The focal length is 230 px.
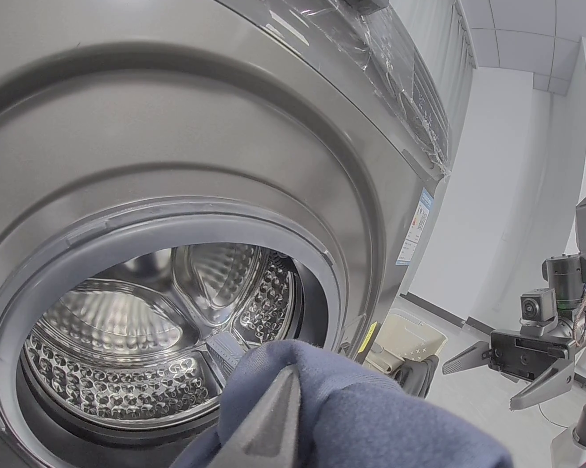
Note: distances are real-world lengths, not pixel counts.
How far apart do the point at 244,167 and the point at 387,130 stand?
0.128 m

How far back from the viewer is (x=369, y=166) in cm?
18.1

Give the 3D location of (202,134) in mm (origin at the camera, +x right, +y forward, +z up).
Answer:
(-45, 107, 50)

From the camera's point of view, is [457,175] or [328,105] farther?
[457,175]

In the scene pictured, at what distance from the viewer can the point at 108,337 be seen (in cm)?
33.6

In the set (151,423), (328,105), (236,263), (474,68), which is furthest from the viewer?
(474,68)

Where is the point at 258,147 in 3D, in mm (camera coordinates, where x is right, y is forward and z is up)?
(-20, 128, 50)

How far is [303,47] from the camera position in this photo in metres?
0.107

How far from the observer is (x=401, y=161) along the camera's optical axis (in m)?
0.212

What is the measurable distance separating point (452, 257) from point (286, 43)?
8.403 ft

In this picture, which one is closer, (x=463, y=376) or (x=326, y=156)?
(x=326, y=156)

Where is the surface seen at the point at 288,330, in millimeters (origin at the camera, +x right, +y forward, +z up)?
(-8, 312, -138)

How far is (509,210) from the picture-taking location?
67.18 inches

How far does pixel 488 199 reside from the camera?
1840 millimetres

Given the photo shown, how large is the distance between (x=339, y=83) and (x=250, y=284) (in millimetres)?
486

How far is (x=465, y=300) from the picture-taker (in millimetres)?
1922

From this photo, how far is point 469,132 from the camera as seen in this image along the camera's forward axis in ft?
6.458

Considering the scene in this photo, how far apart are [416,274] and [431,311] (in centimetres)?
44.0

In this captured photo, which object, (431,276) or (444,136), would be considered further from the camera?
(431,276)

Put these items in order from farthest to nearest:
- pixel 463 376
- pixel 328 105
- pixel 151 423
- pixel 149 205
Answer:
1. pixel 463 376
2. pixel 151 423
3. pixel 328 105
4. pixel 149 205

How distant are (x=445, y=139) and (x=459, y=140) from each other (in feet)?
8.155

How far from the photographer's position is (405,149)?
208 millimetres

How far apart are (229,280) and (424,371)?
54.2cm
